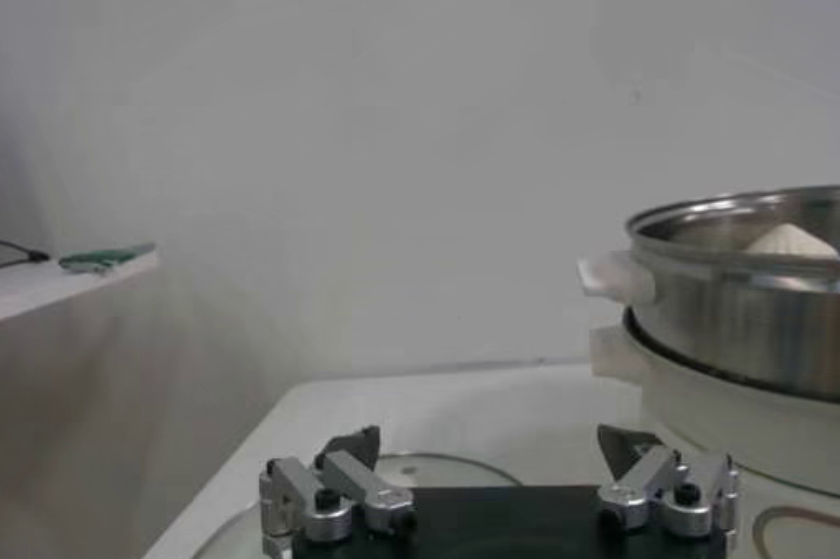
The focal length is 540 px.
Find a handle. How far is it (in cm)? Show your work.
Position in the image: (616, 279)
Endpoints: (580, 277), (654, 277)
Span in the image = 654 - 580 = 74 px
Actual span ≈ 4.7 cm
Depth = focal length × actual span / span in the image = 540 × 4.7 / 74 = 34.3 cm
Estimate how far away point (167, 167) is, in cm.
69.4
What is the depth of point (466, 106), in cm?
64.2
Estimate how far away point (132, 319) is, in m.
0.757
